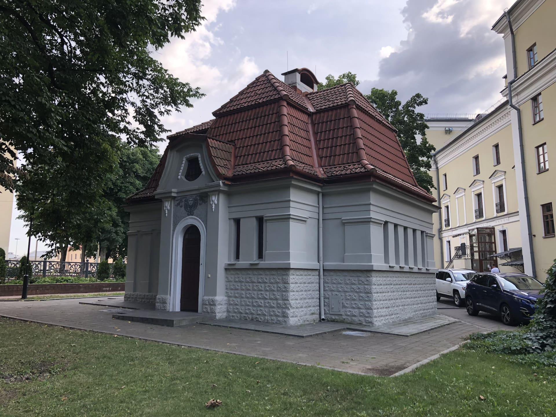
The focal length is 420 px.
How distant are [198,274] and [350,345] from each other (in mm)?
6982

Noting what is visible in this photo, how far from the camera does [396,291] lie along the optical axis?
15195 millimetres

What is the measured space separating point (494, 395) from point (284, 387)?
112 inches

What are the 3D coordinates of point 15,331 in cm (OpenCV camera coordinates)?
(-682, 320, 1102)

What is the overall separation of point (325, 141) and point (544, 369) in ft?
34.8

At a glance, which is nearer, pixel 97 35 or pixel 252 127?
pixel 97 35

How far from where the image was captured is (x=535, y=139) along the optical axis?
25625 mm

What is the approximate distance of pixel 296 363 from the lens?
7641mm

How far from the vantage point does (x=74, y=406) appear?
17.6ft

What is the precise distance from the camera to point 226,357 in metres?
8.05

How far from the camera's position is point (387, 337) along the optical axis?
11.6 m

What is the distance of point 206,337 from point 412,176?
12866 mm

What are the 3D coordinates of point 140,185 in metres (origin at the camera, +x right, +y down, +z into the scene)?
(-12.11, -2.06, 37.50)

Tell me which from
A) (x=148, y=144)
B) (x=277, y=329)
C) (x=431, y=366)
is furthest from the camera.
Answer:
(x=148, y=144)

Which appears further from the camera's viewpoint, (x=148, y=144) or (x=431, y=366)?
(x=148, y=144)

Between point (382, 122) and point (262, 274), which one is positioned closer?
point (262, 274)

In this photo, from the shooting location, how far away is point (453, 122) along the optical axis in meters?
52.0

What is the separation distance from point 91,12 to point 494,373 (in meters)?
12.5

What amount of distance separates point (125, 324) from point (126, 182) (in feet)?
83.2

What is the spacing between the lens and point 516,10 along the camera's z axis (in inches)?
1035

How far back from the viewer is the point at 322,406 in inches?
213

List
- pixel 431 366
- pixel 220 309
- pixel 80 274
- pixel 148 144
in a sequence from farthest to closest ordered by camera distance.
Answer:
pixel 80 274 → pixel 148 144 → pixel 220 309 → pixel 431 366

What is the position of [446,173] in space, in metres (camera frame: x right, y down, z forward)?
(18.34, -3.79, 46.16)
